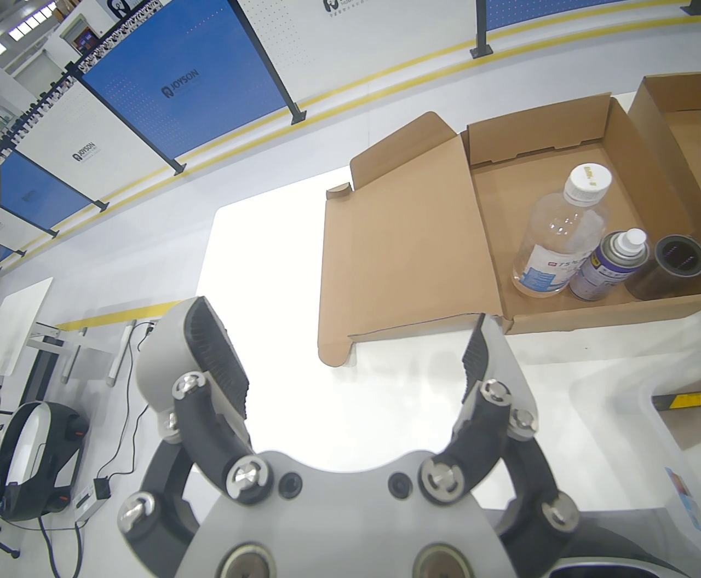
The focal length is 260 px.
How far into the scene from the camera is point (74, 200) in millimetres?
3107

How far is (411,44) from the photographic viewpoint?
5.878 ft

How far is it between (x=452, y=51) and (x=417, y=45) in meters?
0.279

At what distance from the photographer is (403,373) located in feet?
1.211

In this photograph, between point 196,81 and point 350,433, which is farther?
point 196,81

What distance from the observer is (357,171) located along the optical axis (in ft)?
1.592

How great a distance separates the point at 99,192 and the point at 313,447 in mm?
4291

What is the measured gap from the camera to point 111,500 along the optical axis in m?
1.323

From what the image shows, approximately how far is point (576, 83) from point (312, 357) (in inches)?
83.97

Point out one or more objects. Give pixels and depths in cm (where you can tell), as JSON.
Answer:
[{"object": "clear bottle", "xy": [558, 241]}, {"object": "dark cylinder", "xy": [666, 265]}, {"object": "cardboard box", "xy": [406, 246], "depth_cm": 39.8}, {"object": "spray can", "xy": [603, 269], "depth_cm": 25.6}]

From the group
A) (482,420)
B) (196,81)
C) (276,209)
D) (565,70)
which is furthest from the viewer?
(196,81)

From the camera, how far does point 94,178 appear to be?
9.260 feet

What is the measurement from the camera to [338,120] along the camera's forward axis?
2.001 m

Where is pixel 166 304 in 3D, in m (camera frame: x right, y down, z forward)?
(-1.335, 0.028, 1.899)

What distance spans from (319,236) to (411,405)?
1.135 ft

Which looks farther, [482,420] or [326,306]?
[326,306]

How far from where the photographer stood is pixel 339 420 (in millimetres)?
377

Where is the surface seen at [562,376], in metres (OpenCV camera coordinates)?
(0.258, 0.090, 0.301)
